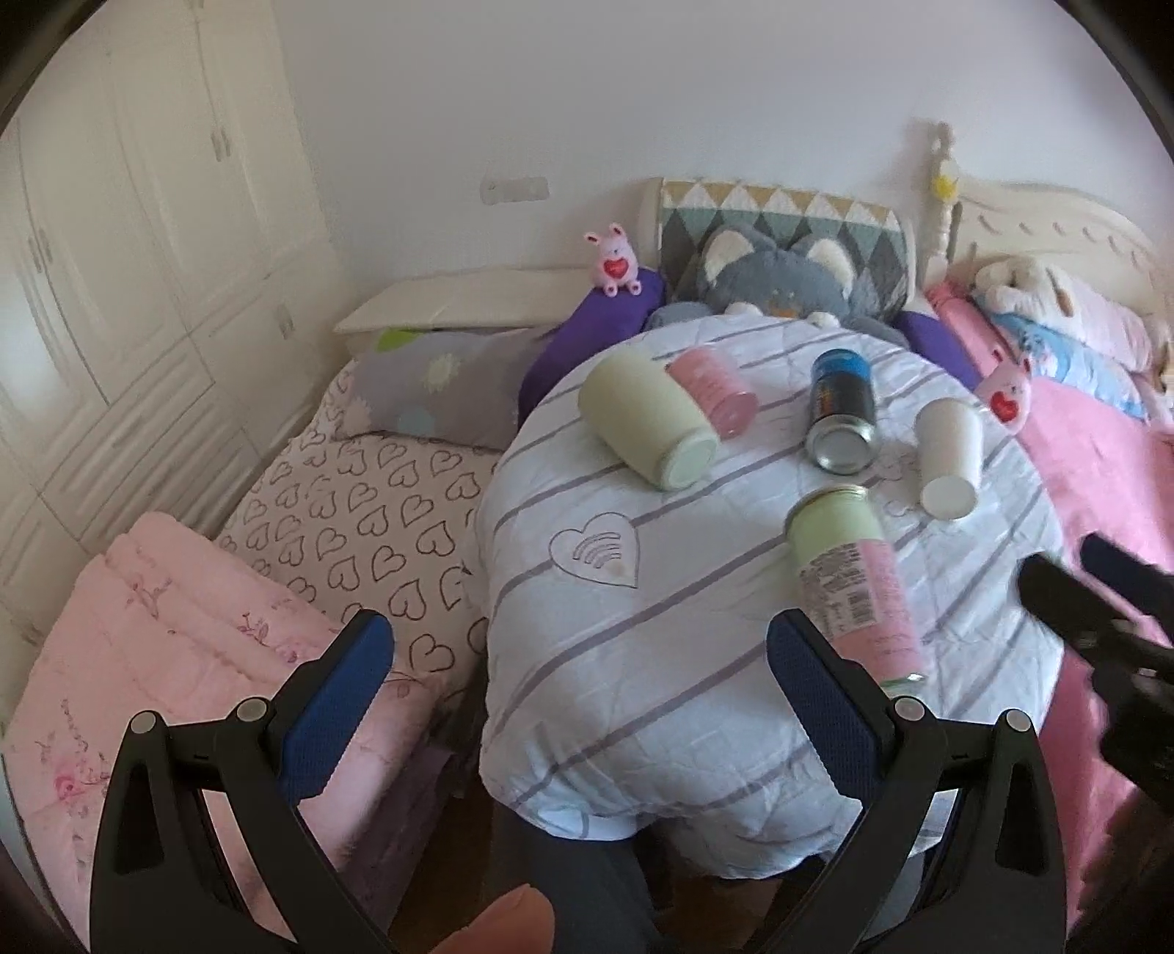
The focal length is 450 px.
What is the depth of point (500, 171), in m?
1.211
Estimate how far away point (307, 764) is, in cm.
6.1
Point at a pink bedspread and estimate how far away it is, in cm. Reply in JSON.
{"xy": [202, 641], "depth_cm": 50.1}
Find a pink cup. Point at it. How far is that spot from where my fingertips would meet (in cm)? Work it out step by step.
Where the fingertips would meet: at (576, 601), depth ≈ 13.1 cm
Pink cup: at (706, 372), depth ≈ 36.5 cm
Ahead = object depth - fingertip depth = 36.5 - 13.1 = 23.4 cm
Right of the fingertips ≈ 11.0 cm
Down from the fingertips ≈ -12.8 cm
Straight-line distance = √(ahead² + right² + down²) = √(23.4² + 11.0² + (-12.8)²) = 28.9 cm
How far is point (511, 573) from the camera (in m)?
0.320
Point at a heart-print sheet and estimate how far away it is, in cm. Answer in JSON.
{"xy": [360, 521], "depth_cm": 97.0}
